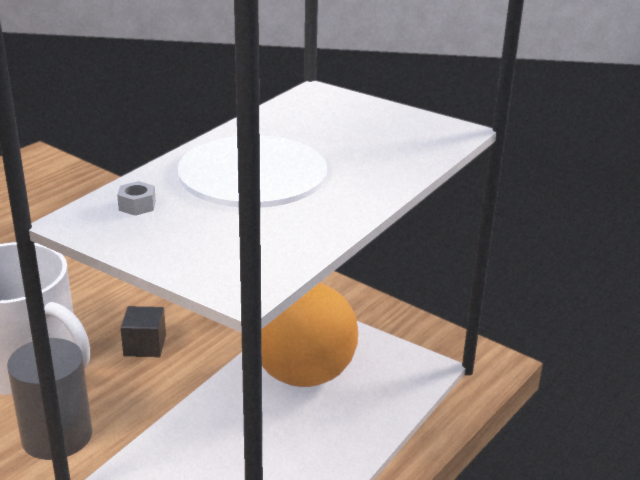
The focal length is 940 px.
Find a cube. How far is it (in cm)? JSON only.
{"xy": [143, 331], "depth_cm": 72.6}
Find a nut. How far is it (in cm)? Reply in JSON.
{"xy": [136, 198], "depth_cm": 51.2}
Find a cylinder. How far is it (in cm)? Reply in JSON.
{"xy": [67, 392], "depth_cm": 61.9}
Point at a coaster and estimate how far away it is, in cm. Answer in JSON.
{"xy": [279, 171], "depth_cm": 55.9}
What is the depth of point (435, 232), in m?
2.602
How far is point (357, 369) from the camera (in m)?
0.723
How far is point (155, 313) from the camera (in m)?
0.741
